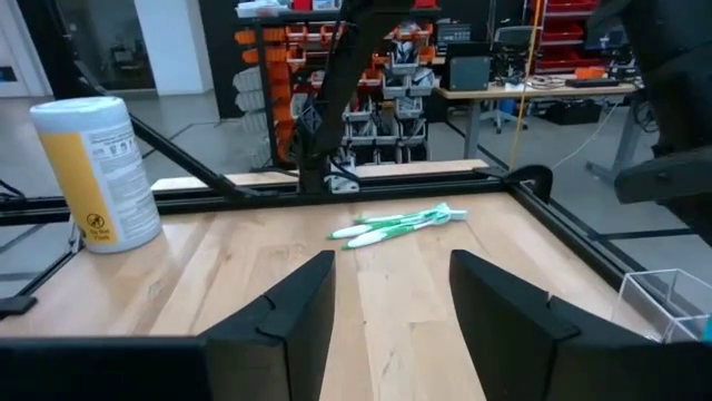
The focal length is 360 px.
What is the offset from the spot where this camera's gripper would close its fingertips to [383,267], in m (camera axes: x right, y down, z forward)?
(0.024, 0.071, 0.373)

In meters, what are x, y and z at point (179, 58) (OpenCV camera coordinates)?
(-2.552, -2.047, 5.071)

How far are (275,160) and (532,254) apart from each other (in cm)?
238.9

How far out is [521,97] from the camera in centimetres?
211.8

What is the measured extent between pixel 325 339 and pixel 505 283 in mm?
45

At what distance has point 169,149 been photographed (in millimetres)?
593

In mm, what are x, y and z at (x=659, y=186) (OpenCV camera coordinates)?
(169, -8, 197)

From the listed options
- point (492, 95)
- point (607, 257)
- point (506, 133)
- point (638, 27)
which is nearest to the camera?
point (638, 27)

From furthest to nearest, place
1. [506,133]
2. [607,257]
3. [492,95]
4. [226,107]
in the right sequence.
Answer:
1. [226,107]
2. [506,133]
3. [492,95]
4. [607,257]

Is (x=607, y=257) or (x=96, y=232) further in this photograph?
(x=96, y=232)

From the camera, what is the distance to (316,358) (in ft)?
0.26

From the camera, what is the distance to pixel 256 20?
7.399 feet

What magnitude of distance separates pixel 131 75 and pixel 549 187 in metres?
6.10

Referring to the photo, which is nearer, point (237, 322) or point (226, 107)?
point (237, 322)

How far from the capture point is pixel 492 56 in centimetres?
227.2

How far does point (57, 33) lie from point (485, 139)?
12.265ft

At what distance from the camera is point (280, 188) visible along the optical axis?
692 mm

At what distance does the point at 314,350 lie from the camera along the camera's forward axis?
7.6cm

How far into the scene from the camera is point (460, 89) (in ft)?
7.17

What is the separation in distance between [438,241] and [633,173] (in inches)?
13.39

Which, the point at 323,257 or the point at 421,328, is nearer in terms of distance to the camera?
the point at 323,257

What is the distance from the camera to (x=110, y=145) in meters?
0.49

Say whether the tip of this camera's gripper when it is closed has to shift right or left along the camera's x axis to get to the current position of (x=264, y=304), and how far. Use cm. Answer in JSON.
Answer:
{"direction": "left", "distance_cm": 2.9}

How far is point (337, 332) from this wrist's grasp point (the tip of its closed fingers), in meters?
0.30

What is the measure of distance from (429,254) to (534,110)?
4806 millimetres

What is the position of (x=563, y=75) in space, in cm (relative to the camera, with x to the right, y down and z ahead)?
(149.8, -91.7, 257.0)

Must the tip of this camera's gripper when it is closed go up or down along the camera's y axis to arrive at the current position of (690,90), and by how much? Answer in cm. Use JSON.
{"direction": "up", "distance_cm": 9.0}
